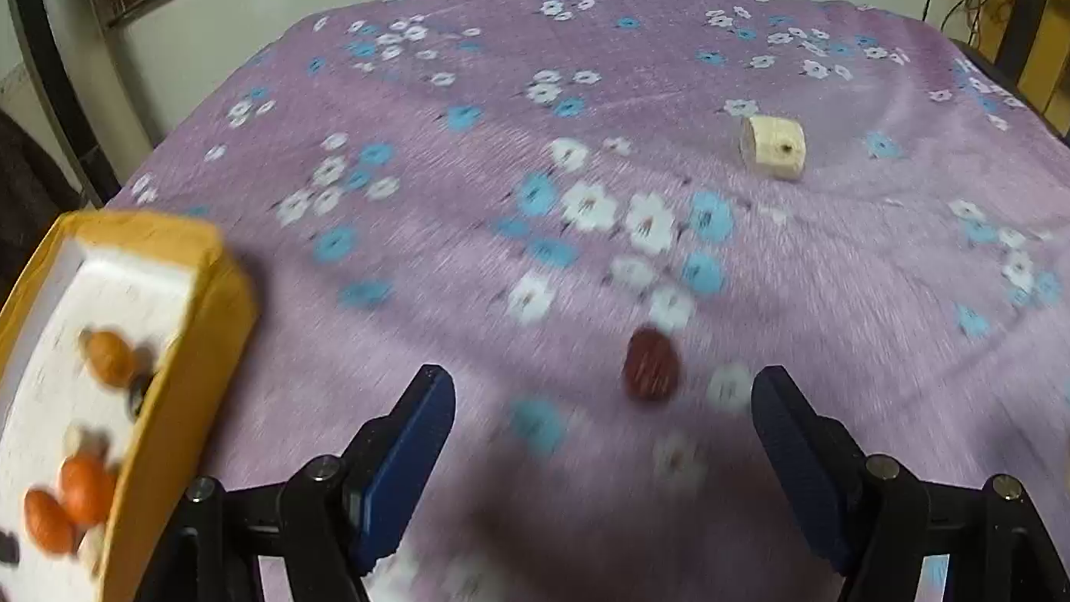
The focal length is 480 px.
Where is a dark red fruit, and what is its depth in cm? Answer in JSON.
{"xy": [651, 364], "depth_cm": 15.3}
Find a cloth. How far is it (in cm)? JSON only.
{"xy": [878, 262], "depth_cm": 17.8}
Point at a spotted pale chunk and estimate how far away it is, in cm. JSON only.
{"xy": [773, 147], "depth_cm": 21.9}
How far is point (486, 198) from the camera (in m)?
0.224
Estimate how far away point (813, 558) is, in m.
0.113
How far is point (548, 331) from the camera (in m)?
0.174
